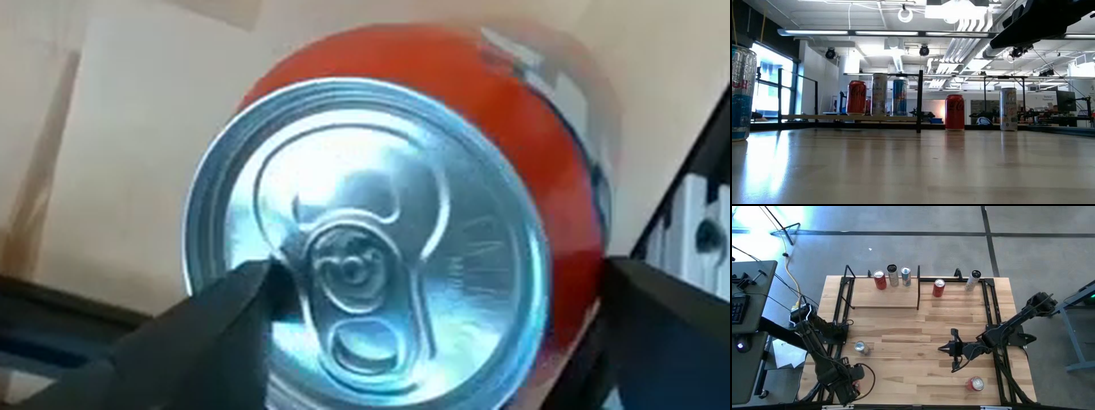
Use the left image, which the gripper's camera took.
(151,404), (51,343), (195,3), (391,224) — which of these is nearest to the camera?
(151,404)

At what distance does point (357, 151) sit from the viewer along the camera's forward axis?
0.099 meters

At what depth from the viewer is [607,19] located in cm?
20.7

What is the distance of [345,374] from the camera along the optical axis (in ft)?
0.352

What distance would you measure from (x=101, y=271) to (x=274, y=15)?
0.104 metres

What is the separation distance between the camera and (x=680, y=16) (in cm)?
20.7

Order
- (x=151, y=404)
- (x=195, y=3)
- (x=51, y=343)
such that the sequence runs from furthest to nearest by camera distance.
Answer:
(x=51, y=343) > (x=195, y=3) > (x=151, y=404)

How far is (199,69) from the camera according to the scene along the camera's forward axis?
0.213 meters

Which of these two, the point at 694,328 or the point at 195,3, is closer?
the point at 694,328

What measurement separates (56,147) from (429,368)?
162 millimetres

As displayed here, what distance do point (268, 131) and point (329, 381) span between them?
37 mm

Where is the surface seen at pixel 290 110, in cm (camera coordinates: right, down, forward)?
(-1.0, -1.3, 10.0)

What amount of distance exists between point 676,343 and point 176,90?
0.167m

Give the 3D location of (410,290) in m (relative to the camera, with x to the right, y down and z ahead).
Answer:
(0.006, 0.012, 0.102)

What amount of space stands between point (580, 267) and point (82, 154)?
0.168 meters

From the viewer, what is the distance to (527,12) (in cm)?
20.6

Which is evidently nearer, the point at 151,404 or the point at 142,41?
the point at 151,404

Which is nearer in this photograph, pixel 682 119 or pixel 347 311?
pixel 347 311

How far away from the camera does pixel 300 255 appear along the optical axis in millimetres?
105

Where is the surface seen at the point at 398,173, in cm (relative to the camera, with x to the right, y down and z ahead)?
(0.4, -0.4, 9.9)

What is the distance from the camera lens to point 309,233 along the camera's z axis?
0.105 m

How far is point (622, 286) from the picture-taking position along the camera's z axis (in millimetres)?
98

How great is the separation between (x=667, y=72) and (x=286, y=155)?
154 millimetres
